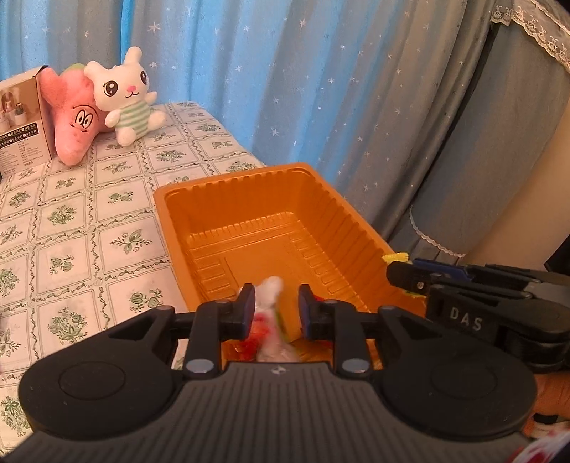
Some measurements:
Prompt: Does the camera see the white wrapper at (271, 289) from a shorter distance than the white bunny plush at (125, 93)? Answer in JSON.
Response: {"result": true}

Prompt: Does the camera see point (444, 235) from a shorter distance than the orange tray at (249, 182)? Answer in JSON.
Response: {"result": false}

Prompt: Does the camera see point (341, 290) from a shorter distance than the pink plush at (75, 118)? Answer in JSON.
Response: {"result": true}

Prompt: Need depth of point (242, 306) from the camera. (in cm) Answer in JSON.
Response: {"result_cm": 10}

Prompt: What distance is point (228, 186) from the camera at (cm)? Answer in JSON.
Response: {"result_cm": 32}

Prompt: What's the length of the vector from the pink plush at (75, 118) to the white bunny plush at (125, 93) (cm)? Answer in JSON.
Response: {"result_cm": 11}

